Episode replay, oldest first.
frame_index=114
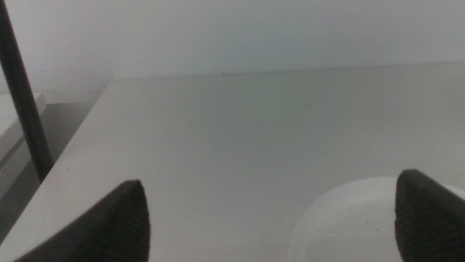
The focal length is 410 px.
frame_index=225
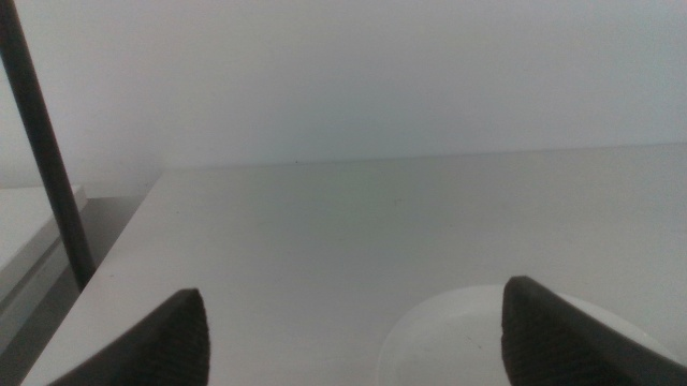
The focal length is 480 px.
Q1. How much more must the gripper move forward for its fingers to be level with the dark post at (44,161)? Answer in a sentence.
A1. Projected onto the approach axis, the distance from the fingertips to the dark post at (44,161) comes to 11.1 inches.

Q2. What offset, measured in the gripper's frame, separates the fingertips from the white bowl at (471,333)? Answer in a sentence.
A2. The hand-frame displacement from the fingertips to the white bowl at (471,333) is 3.4 inches to the right, 5.9 inches down and 7.2 inches forward.

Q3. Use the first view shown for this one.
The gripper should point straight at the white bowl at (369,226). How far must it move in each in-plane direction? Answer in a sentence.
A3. The alignment correction needed for the white bowl at (369,226) in the gripper's frame is 3.3 inches to the right and 5.9 inches down.

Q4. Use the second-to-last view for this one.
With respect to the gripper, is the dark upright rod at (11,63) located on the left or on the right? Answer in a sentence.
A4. The side of the gripper that the dark upright rod at (11,63) is on is the left.

